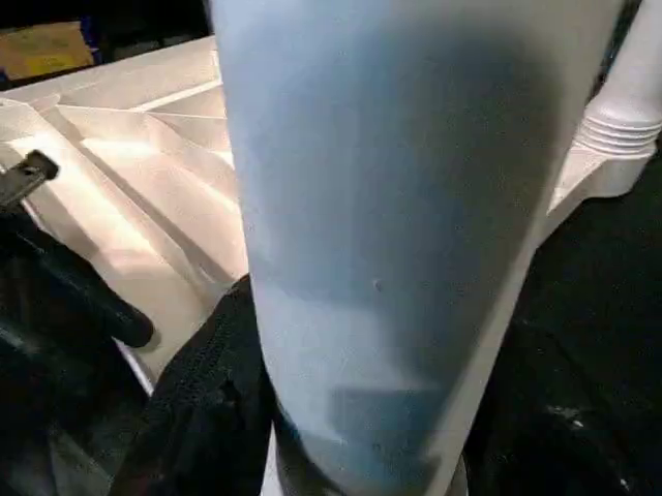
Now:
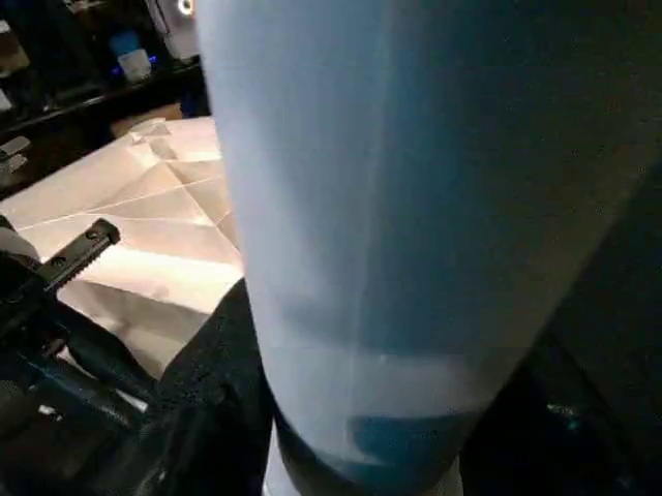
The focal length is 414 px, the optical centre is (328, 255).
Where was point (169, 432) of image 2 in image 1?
on the gripper
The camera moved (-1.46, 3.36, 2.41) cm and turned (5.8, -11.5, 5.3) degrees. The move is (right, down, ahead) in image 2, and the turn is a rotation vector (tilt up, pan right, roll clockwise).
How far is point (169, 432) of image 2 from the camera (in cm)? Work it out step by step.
Match in image 1: it moves with the camera, so can't triangulate
Depth by eye ≈ 5.9 cm
